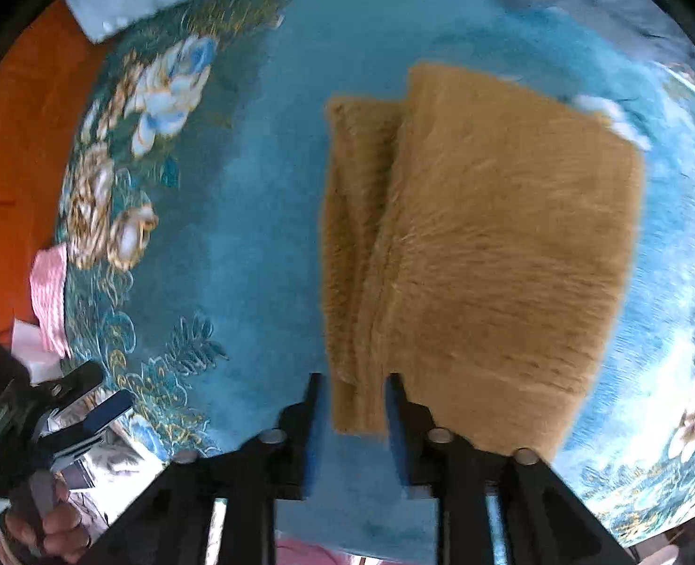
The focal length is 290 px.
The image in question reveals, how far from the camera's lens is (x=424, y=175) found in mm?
154

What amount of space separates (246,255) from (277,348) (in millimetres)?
87

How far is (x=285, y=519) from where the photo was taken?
10.13 inches

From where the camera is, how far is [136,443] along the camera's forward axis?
31.1cm

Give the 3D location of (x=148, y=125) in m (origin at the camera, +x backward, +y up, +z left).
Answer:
(-0.264, 0.208, 0.254)

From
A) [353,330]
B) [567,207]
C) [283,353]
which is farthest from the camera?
[283,353]

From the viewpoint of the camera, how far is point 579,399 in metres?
0.131

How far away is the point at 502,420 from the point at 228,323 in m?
0.240

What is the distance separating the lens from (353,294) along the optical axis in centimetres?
19.1

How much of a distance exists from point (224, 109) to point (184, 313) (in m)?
0.218

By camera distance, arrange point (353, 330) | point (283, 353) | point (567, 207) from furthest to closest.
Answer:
point (283, 353)
point (353, 330)
point (567, 207)

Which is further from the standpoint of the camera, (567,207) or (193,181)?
(193,181)

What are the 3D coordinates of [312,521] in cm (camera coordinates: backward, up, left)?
(-24.7, -27.2, 4.2)

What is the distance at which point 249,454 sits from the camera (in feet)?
0.216

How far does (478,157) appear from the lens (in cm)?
14.6

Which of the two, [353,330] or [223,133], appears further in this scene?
[223,133]

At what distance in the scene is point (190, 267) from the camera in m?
0.263

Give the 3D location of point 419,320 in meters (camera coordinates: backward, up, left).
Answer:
(-0.169, -0.022, -0.043)

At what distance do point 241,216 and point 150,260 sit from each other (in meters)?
0.133

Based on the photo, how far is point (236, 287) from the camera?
251mm

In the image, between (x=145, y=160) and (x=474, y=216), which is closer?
(x=474, y=216)

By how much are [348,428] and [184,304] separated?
20.2cm

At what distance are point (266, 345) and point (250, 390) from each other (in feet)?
0.167
